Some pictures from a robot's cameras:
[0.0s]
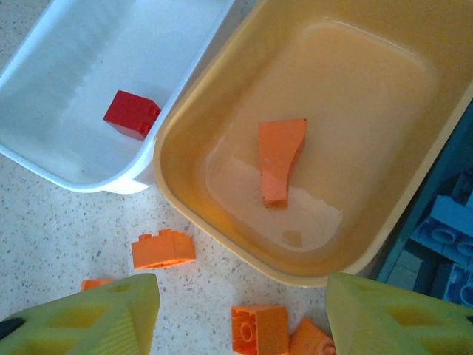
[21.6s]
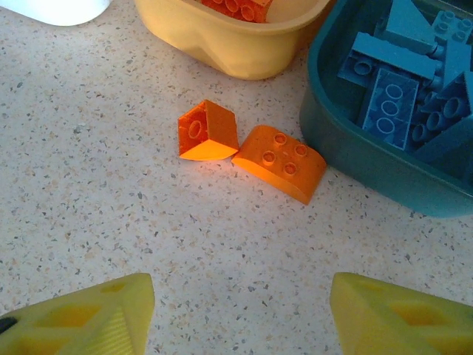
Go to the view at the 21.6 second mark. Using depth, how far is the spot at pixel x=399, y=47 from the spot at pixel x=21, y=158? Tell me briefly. Approximately 290 mm.
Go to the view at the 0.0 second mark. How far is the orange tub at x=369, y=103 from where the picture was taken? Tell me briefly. About 252 mm.
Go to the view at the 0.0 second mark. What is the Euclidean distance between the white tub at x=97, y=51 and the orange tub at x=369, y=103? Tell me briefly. Around 283 mm.
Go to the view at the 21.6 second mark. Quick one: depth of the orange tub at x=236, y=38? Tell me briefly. It's 182 mm away.
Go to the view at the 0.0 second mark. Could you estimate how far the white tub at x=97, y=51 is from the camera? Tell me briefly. I'd estimate 310 mm.
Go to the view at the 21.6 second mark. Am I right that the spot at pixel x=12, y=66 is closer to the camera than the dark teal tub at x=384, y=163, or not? no
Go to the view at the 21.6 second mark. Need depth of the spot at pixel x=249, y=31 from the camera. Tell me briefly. Its depth is about 172 mm.
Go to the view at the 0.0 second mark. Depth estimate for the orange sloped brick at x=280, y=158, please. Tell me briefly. Around 220 mm.
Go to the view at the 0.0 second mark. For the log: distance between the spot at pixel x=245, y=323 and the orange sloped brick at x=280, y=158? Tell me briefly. Roughly 125 mm in a straight line.
